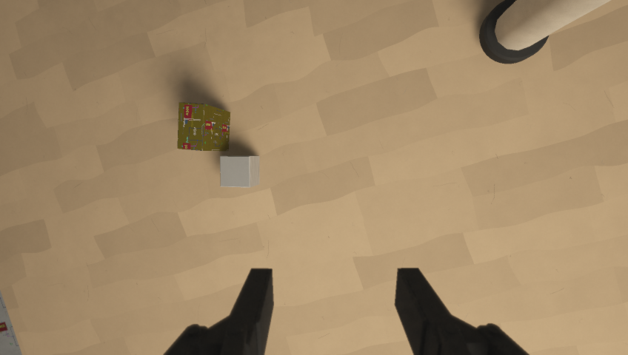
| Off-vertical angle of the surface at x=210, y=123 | 0° |
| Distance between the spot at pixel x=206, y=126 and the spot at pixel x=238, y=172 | 3 inches |
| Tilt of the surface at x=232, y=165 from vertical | 90° |
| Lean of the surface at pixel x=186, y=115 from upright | 90° |
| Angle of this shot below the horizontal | 81° |
